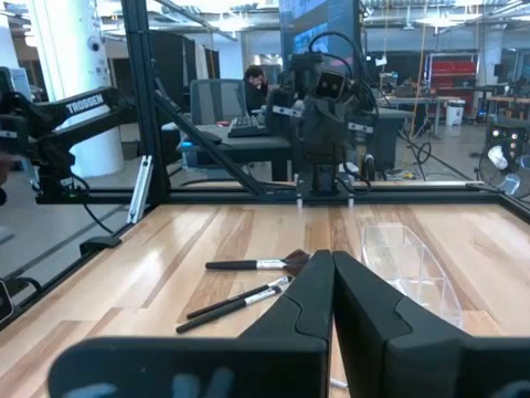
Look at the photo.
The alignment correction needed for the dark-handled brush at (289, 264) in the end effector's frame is 21 millimetres to the left and 204 millimetres down.
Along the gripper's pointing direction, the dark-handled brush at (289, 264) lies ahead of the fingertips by 342 millimetres.
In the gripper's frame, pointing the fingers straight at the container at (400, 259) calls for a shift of 138 millimetres to the right and 206 millimetres down.
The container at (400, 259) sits 437 millimetres from the gripper's fingertips.
